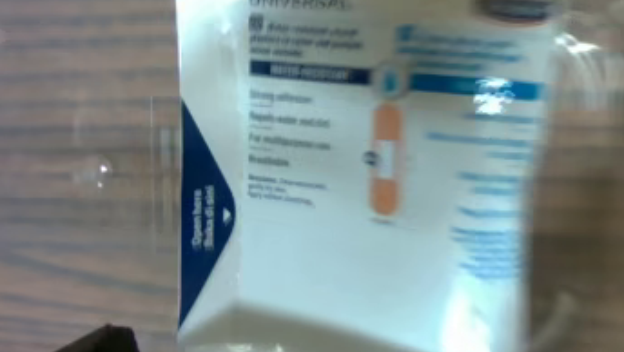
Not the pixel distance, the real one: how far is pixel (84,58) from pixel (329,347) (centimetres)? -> 11.3 centimetres
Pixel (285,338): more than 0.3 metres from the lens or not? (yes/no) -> no
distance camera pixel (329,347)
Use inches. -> 7.4 inches
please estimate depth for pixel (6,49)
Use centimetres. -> 18.3 centimetres
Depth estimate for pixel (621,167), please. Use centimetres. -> 16.1 centimetres
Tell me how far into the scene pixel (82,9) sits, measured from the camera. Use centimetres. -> 17.6 centimetres
